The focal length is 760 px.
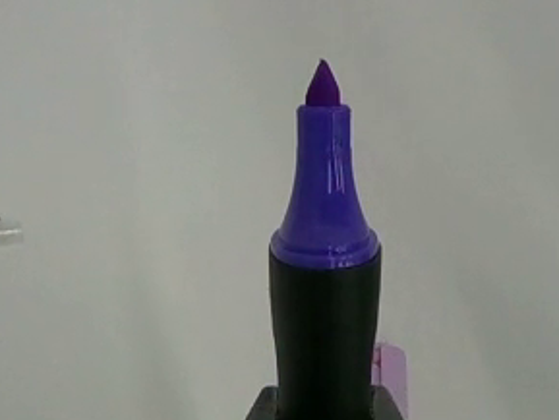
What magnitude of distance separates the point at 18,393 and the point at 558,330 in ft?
1.050

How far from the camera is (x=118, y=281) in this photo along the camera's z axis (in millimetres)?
349

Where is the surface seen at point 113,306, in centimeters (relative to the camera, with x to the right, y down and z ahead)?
(-7.4, 4.4, 34.1)

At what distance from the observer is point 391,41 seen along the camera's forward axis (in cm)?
55.1

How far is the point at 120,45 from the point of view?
433 millimetres

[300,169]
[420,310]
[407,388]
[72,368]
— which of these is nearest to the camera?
[300,169]

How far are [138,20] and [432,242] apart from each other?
212 mm

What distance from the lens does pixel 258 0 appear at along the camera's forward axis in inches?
20.05

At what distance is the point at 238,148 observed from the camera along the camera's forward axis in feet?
1.405

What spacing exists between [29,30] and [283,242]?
1.120 feet

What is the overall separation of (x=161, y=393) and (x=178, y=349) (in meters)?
0.024

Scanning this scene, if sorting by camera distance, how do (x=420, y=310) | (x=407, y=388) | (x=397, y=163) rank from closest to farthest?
1. (x=407, y=388)
2. (x=420, y=310)
3. (x=397, y=163)

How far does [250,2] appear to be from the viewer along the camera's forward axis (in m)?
0.505

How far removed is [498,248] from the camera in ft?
1.567

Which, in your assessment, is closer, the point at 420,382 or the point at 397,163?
the point at 420,382

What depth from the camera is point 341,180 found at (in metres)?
0.109

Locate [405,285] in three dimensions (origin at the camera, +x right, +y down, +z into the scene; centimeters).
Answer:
(7.1, 4.3, 42.5)

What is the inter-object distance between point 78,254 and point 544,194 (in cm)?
33.5

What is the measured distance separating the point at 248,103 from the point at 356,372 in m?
0.352

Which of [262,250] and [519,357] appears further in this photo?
[519,357]

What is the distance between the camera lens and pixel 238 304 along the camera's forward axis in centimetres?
37.0

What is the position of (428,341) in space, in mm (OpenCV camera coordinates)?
(82, 72, 408)
